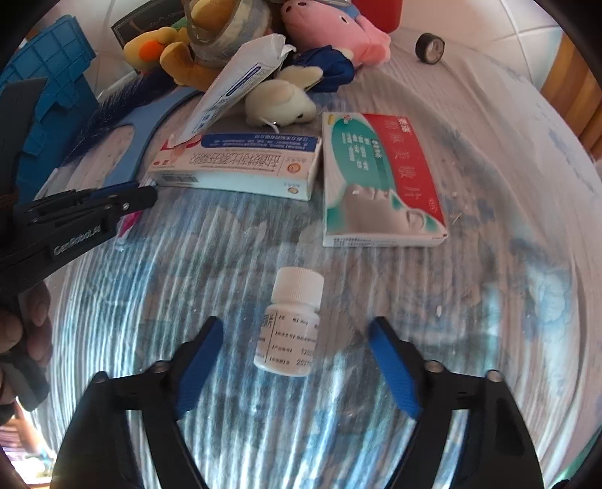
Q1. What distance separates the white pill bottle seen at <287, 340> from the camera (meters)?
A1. 0.097

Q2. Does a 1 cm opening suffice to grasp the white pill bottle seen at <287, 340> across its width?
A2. Nope

